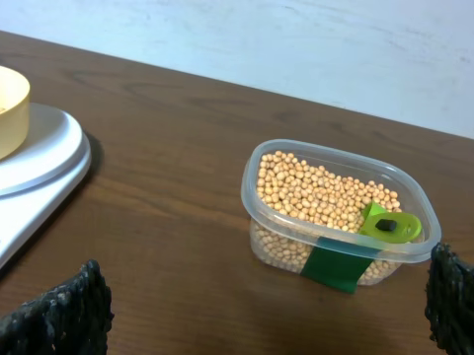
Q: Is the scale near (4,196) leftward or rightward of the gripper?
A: Left
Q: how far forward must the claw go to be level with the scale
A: 14.9 cm
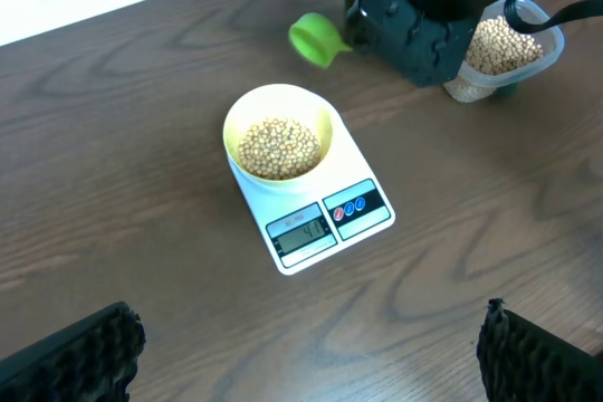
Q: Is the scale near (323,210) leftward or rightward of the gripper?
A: Right
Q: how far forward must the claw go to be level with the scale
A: 30.6 cm
